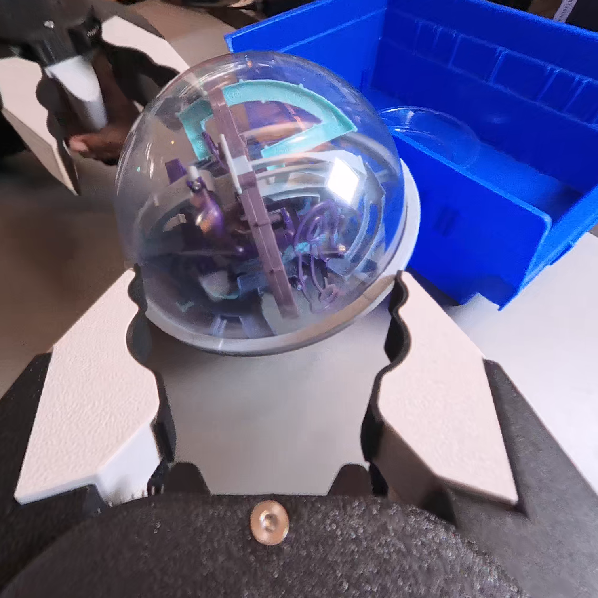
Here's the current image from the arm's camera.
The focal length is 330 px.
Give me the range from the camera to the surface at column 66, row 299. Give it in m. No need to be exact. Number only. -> 0.25
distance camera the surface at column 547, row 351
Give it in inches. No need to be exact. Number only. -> 9
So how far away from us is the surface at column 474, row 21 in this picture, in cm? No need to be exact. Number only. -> 31
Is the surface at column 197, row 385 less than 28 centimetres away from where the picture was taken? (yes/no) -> yes
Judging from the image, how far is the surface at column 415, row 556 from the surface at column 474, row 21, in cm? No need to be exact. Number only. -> 42
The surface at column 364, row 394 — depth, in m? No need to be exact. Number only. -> 0.22
